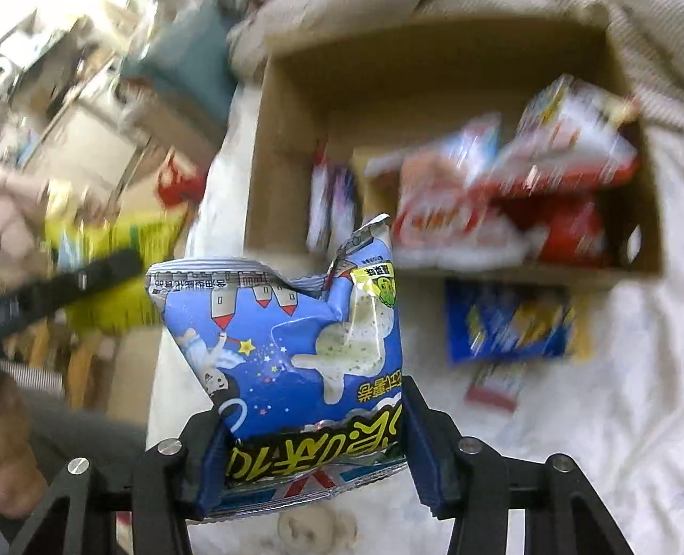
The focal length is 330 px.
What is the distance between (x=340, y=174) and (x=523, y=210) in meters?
0.170

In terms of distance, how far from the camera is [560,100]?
14.6 cm

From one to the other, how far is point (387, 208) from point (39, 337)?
1728mm

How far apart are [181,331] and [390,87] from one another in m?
0.291

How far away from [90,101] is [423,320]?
292.2 cm

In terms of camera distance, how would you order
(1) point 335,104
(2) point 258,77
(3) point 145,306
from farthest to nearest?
(2) point 258,77 > (1) point 335,104 > (3) point 145,306

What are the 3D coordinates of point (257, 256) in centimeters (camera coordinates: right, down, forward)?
(-5.8, -1.5, 22.2)

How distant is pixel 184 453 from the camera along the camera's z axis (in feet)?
0.217

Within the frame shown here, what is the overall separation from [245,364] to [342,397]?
0.092ft

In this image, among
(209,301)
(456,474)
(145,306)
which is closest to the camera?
(456,474)

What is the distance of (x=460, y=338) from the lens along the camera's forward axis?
17.9 cm

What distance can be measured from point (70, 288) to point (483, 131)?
0.247 metres

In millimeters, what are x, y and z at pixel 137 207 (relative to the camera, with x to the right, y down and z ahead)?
(-1303, -478, 1789)

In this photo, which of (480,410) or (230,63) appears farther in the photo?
(230,63)

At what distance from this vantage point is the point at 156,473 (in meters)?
0.057

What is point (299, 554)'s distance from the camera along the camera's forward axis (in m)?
0.190

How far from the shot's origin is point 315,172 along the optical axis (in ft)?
0.922

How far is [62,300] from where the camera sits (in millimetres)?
105

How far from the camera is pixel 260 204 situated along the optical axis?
0.223 m

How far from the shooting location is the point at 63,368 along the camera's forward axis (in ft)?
3.710

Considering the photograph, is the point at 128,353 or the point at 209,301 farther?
the point at 128,353

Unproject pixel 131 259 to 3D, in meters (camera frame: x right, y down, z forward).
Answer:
(-0.108, -0.011, 0.144)
